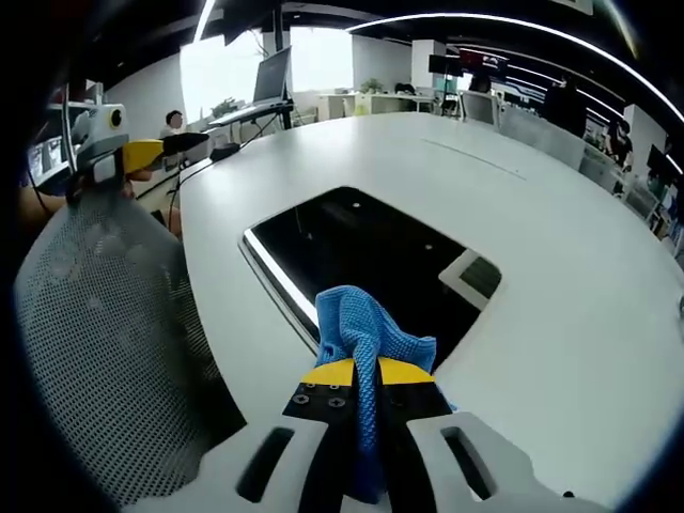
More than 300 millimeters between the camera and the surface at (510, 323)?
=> No.
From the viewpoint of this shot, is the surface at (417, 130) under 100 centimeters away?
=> Yes.
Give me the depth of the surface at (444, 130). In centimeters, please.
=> 64.9 centimeters.
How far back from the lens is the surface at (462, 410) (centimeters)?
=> 10.1 centimeters.
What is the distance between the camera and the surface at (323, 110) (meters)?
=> 3.935 meters.
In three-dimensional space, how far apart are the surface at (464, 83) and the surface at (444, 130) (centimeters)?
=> 373.9 centimeters.
